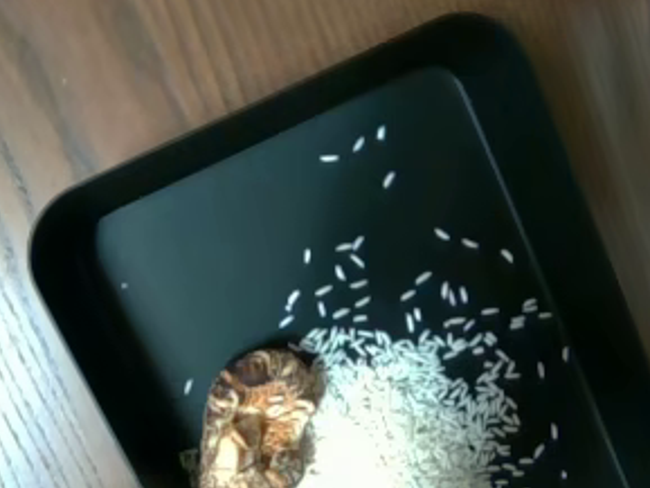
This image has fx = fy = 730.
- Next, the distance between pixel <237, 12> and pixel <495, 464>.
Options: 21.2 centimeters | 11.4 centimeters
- 21.2 centimeters
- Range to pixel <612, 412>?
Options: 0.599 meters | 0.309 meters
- 0.309 meters
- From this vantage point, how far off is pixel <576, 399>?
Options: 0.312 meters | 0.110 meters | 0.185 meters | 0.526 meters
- 0.312 meters
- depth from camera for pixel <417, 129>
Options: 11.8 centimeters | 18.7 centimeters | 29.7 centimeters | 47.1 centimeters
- 29.7 centimeters
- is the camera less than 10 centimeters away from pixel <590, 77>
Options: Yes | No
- No
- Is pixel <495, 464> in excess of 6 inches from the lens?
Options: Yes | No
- Yes
